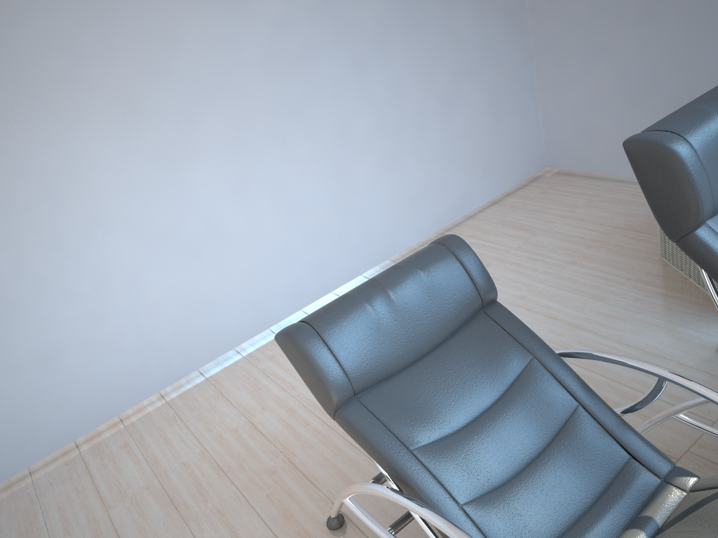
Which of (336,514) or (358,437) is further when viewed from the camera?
(336,514)

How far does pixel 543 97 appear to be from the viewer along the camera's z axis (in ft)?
15.5

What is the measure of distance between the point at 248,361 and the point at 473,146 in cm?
222

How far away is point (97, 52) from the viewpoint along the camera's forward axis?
2.96 metres

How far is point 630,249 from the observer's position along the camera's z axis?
364 cm

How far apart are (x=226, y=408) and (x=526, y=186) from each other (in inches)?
114

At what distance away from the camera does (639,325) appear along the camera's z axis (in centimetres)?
301

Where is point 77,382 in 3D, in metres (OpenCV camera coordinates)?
(-1.48, 0.59, 3.26)

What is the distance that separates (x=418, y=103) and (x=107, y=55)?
6.44 ft

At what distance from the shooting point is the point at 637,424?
8.09ft

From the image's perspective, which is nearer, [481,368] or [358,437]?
[358,437]

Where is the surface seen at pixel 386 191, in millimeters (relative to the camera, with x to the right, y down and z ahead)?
(184, -515, 4132)

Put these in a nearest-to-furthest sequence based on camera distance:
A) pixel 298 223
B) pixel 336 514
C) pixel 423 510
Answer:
pixel 423 510 < pixel 336 514 < pixel 298 223

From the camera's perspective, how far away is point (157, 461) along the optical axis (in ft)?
10.0

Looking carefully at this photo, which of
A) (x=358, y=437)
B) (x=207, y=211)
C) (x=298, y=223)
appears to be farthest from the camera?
(x=298, y=223)

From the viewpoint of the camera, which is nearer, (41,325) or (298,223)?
(41,325)

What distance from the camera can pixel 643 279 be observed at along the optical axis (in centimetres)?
334

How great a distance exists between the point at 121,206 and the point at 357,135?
149 centimetres

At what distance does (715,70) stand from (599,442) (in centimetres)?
280

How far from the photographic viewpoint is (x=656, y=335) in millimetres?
2913

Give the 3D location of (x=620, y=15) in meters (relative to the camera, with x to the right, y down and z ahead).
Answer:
(1.65, -1.61, 3.94)

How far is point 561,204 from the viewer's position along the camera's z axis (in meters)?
4.41

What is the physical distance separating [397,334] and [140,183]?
6.12ft
